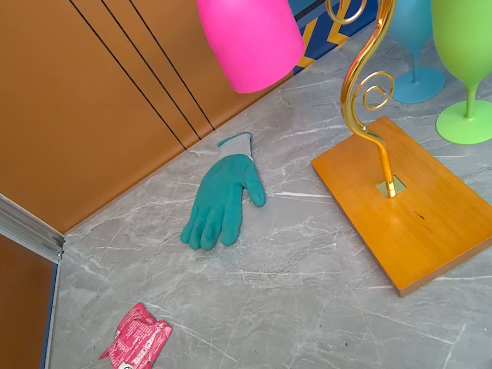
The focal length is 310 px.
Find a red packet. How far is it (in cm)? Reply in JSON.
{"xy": [143, 333], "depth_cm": 40.6}
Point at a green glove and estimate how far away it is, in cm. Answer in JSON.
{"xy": [230, 175], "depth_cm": 50.0}
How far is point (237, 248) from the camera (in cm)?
44.0
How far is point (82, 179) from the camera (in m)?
0.634
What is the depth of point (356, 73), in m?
0.247
